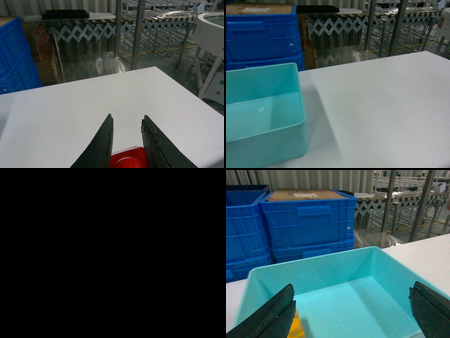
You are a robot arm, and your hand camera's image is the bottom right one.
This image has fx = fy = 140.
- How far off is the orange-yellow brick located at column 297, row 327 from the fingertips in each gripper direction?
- 7.8cm left, 14.4cm down, 6.3cm forward
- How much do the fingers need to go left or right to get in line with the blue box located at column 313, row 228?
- 10.2cm left
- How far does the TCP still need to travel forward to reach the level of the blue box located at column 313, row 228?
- approx. 40.7cm
